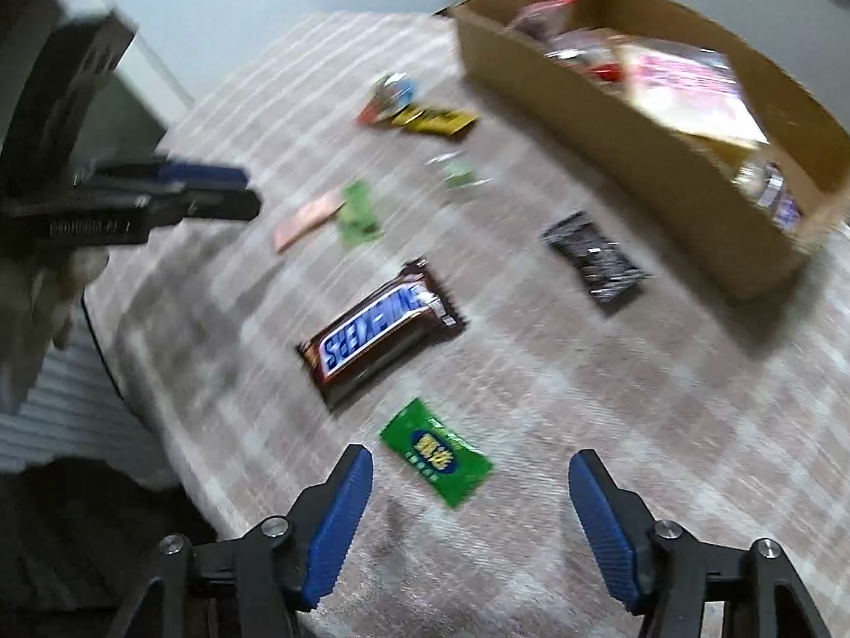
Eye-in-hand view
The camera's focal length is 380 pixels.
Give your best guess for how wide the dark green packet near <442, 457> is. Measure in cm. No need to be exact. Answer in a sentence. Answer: A gripper closing on the dark green packet near <442, 457> needs an opening of about 2 centimetres.
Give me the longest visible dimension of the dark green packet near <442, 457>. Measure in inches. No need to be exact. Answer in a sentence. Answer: Based on the photo, the length of the dark green packet near <442, 457> is estimated at 2 inches.
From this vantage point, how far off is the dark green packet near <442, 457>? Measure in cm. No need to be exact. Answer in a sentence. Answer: Seen from the camera, the dark green packet near <442, 457> lies at a depth of 15 centimetres.
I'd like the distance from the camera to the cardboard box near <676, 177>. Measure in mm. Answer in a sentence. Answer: The cardboard box near <676, 177> has a depth from the camera of 135 millimetres.
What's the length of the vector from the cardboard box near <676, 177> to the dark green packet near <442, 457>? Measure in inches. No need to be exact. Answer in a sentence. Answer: Taking depth into account, the cardboard box near <676, 177> and the dark green packet near <442, 457> are 6 inches apart.
